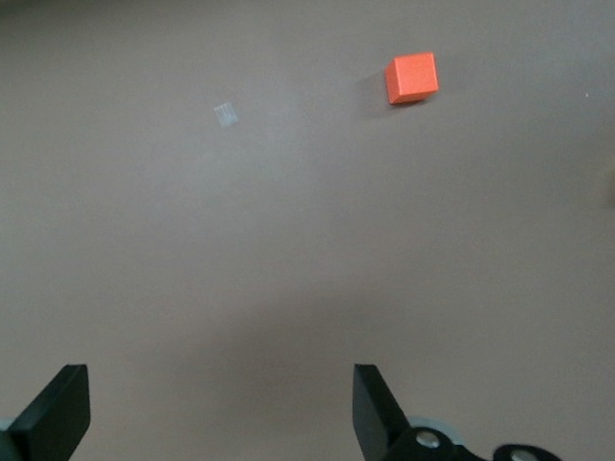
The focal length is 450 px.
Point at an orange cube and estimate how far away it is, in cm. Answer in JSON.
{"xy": [410, 73], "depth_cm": 55.7}
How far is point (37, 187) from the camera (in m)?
0.619
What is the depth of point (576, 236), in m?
0.595
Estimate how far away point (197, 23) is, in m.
0.608
